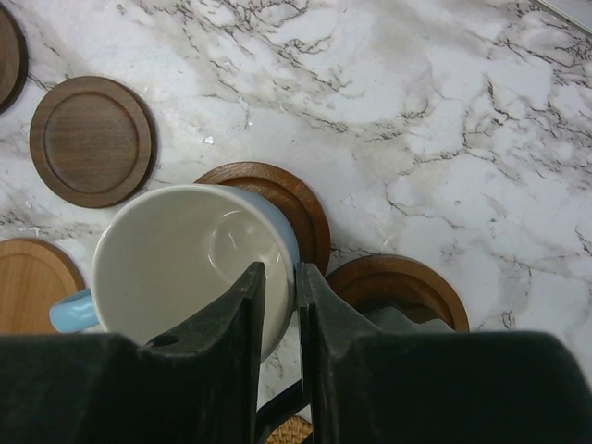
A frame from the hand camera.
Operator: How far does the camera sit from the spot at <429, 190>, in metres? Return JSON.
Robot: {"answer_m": 0.242}
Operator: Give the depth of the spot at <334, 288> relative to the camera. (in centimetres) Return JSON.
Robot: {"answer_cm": 24.1}
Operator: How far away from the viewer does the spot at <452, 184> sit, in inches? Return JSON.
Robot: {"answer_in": 9.5}
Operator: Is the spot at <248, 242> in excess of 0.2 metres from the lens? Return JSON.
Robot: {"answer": true}
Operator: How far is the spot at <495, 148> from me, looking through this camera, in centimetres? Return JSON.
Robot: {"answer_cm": 23.7}
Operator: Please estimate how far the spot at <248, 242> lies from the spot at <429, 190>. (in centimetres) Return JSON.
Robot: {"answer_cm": 12.5}
